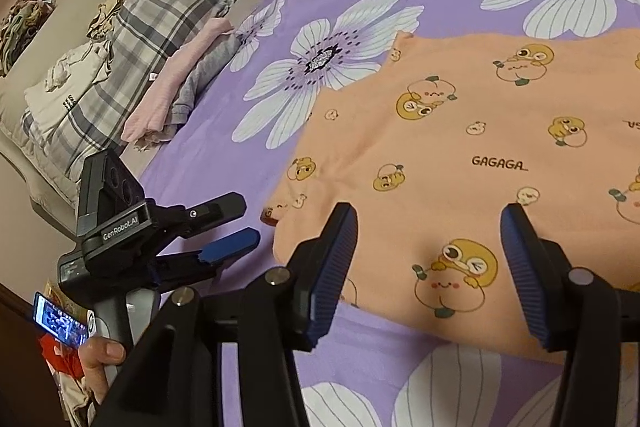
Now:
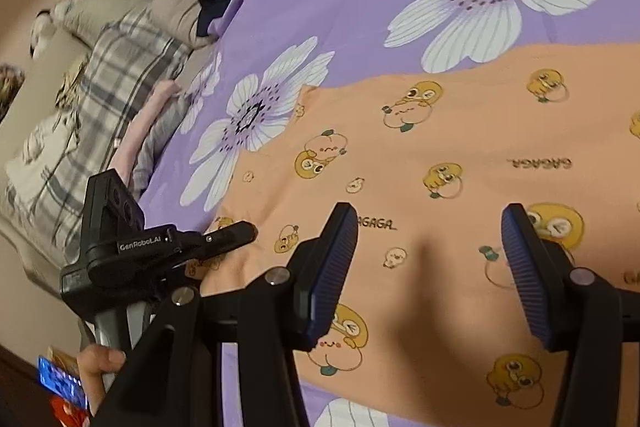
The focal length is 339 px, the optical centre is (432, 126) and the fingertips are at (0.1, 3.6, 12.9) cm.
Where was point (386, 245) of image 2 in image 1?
[518, 184]
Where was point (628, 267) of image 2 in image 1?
out of view
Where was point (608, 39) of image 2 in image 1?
out of view
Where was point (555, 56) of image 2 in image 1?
out of view
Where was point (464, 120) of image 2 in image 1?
[580, 82]
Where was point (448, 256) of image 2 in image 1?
[580, 196]
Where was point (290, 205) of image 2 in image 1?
[389, 144]
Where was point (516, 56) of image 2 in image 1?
[621, 36]
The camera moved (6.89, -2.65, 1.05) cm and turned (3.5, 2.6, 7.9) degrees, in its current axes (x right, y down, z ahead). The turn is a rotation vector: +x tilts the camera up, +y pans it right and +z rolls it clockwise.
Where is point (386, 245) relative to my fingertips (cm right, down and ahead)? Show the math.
Same point in image 1: (518, 184)
Lens distortion: small
With the camera's turn undone = (518, 184) rotated by (-3.5, -2.6, -7.9) degrees = (511, 193)
Disparity in x = 511 - 386 = 125 px
Pixels from centre = 511 - 432 = 79 px
Depth = (focal length * move right - pixels from centre * move ahead) / disparity = (339 * 6.89 - 79 * 1.05) / 125 = (2335.71 - 82.95) / 125 = 2252.76 / 125 = 18.0 cm
Right of the camera ≈ -2.6 cm
Down from the camera ≈ 6.7 cm
From the fingertips = (right, down, depth) - fingertips = (-2.6, 6.7, 18.0) - (0.1, 3.6, 12.9) = (-2.7, 3.1, 5.1) cm
If I closed now, would that point be between the fingertips? no
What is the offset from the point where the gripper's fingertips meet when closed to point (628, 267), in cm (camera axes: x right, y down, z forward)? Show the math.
Same point in image 1: out of view, so can't triangulate
Depth by eye ≈ 11.7 cm
Right of the camera ≈ 8.4 cm
Down from the camera ≈ 6.0 cm
From the fingertips = (right, down, depth) - fingertips = (8.4, 6.0, 11.7) - (0.1, 3.6, 12.9) = (8.3, 2.4, -1.2) cm
If I closed now, would that point be between the fingertips? no
